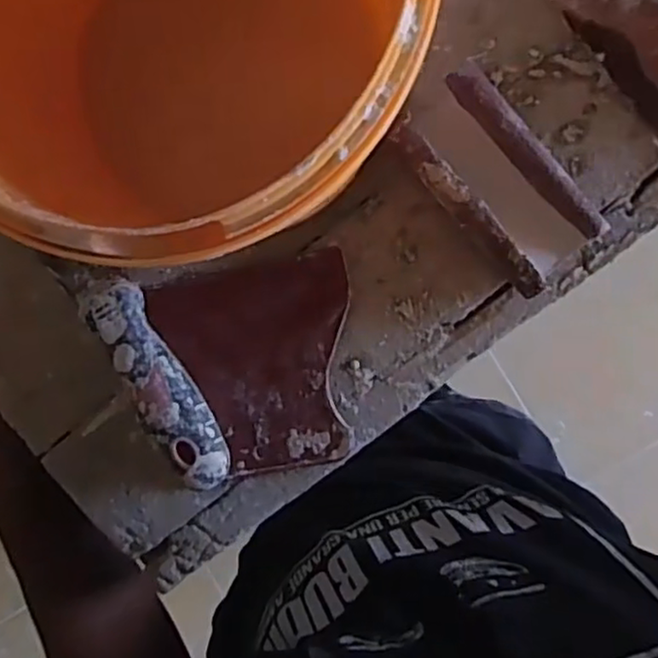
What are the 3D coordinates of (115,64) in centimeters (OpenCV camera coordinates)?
(-10.3, -12.8, 32.8)

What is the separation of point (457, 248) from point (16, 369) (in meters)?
0.233

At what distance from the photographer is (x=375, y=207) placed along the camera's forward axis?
13.15 inches

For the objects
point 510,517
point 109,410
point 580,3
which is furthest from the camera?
point 510,517

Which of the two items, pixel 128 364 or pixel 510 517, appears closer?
pixel 128 364

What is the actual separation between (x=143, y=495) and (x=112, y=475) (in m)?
0.020

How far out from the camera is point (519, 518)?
38.4 centimetres

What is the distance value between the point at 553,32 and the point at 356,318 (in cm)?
16.4

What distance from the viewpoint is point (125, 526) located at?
355 millimetres

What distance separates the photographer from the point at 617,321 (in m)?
1.468

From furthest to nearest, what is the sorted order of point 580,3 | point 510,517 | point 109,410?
point 510,517
point 109,410
point 580,3

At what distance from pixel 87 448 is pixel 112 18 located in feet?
0.697

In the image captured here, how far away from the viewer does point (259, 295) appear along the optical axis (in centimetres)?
34.1

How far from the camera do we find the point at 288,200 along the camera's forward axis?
0.188m

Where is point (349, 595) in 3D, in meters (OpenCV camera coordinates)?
(0.011, 0.143, 0.365)

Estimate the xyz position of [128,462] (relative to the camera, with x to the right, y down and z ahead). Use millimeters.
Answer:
(-104, 69, 352)

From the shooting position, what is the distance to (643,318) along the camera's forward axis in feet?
4.629

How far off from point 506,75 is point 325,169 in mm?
179

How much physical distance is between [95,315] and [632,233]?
10.22 inches

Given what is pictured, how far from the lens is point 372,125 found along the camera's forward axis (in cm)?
18.4

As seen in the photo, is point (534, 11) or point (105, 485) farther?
point (105, 485)

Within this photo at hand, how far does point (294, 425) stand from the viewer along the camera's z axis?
340 millimetres
